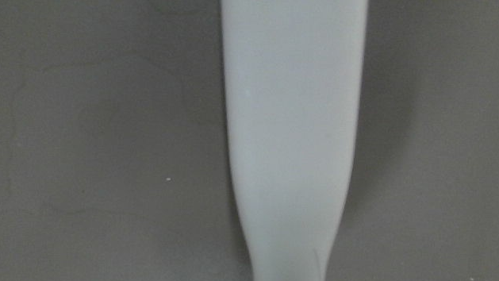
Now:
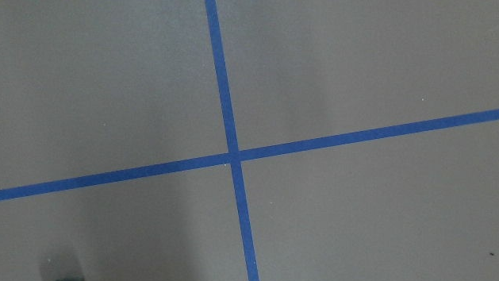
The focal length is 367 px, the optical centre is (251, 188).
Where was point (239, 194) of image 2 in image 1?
out of view
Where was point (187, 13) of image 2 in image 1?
out of view
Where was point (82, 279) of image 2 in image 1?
out of view
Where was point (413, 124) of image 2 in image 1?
out of view
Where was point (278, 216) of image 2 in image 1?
out of view
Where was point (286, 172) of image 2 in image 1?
out of view
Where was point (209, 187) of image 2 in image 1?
out of view
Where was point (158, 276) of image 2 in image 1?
out of view
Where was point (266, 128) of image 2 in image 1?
out of view
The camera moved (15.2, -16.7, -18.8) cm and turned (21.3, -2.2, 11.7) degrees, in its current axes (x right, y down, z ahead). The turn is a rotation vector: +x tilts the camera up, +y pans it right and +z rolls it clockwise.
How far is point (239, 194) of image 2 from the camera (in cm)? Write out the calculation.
Match in image 1: out of view, so can't triangulate
Depth by eye ≈ 35.2 cm
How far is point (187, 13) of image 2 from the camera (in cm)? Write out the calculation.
Match in image 1: out of view, so can't triangulate
Depth by eye ≈ 34.4 cm
